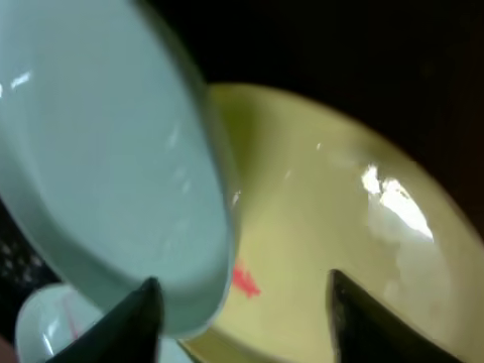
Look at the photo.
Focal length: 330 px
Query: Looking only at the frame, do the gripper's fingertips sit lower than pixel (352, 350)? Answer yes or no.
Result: No.
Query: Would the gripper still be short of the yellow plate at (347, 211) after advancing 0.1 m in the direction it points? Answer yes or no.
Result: No
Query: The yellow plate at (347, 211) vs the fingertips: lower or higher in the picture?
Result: In the picture, the yellow plate at (347, 211) appears higher than the fingertips.
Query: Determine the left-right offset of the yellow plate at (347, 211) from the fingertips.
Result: Estimate: 0.047 m right.
